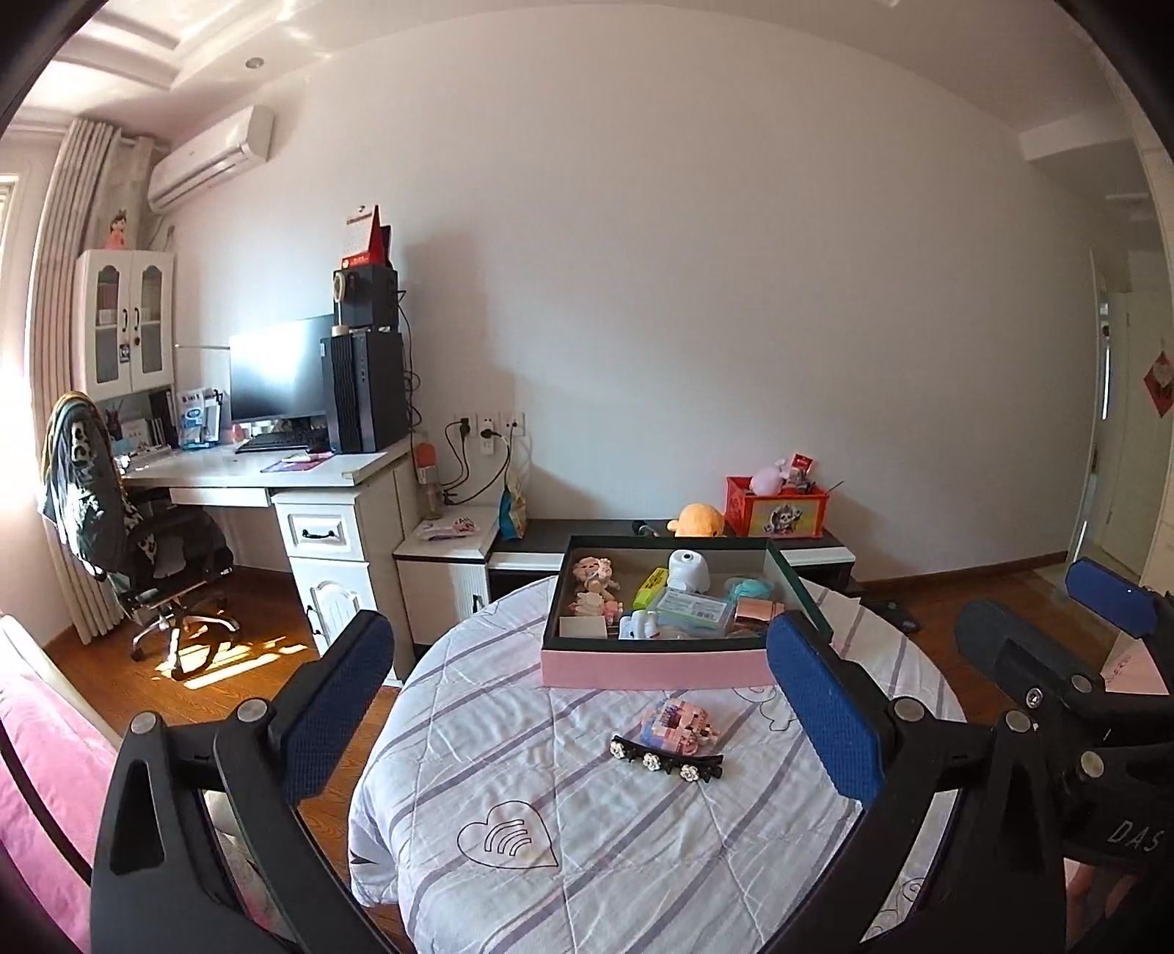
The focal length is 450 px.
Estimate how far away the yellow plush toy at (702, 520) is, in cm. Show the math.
Physical size ≈ 15.4 cm
Endpoints: (675, 520), (723, 520)
Size in pixels = 723 - 675 = 48 px
Distance from the camera = focal length · physical size / size in pixels = 450 · 15.4 / 48 = 144.4 cm
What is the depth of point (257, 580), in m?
1.839
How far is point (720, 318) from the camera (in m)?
1.458
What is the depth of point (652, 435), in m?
1.575
